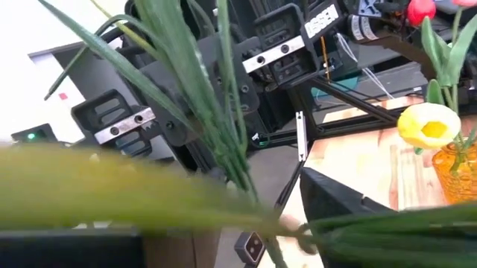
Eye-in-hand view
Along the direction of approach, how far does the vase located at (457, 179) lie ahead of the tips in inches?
8.2 inches.
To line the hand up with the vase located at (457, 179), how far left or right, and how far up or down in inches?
Right: 11.9 inches, down: 5.1 inches.
